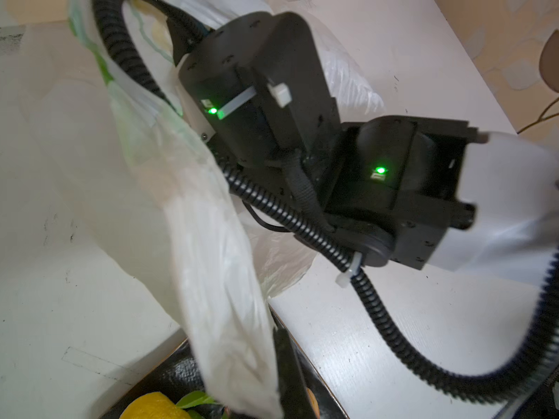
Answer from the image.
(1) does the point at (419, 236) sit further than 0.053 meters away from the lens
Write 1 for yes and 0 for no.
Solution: 1
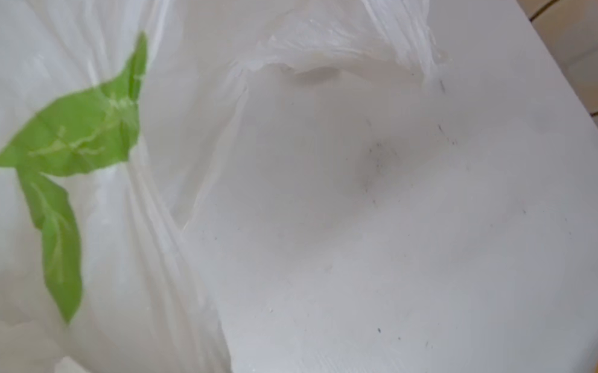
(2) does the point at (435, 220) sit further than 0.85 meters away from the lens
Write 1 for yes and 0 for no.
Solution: 0
